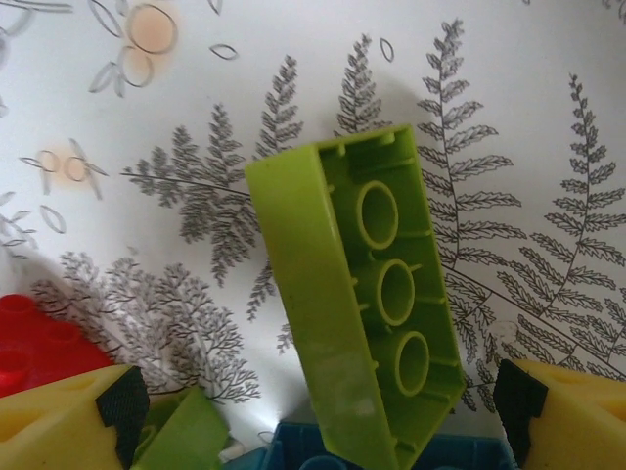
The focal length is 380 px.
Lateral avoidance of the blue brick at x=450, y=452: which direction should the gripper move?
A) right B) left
B)
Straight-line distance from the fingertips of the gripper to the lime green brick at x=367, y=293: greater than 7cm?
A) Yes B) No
B)
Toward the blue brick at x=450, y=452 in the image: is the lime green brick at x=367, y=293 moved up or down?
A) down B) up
A)
